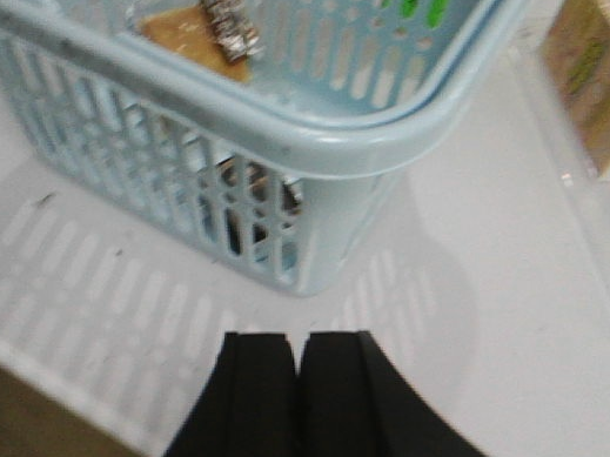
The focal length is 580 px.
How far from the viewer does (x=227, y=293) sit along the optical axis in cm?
38.7

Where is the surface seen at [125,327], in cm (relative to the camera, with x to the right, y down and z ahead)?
(-11.5, 6.3, 36.8)

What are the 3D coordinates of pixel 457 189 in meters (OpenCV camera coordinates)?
(0.118, -0.030, 0.453)

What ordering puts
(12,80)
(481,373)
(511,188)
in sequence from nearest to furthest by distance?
(12,80) < (481,373) < (511,188)

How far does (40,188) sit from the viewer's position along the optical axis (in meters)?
0.424

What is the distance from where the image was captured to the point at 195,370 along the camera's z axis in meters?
0.356

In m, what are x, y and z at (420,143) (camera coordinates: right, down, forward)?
(0.046, -0.034, 0.231)

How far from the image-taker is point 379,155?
22.4cm

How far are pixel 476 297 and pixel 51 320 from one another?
28.1cm

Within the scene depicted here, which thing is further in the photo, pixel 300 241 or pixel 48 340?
pixel 48 340

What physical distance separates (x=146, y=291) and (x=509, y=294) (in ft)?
0.808

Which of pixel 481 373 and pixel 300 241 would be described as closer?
pixel 300 241

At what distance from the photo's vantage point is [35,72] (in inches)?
12.48

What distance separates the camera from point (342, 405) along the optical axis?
9.1 cm

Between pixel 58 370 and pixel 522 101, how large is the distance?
0.425 meters

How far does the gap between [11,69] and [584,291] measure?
0.394 m

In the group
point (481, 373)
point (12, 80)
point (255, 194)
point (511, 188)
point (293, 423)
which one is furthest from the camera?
point (511, 188)

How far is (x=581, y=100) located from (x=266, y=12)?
0.261m

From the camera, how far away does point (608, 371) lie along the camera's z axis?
0.377m

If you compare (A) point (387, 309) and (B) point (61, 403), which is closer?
(B) point (61, 403)

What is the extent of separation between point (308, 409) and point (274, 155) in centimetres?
14.6

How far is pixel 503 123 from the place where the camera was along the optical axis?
49.7 centimetres

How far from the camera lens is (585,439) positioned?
352 millimetres
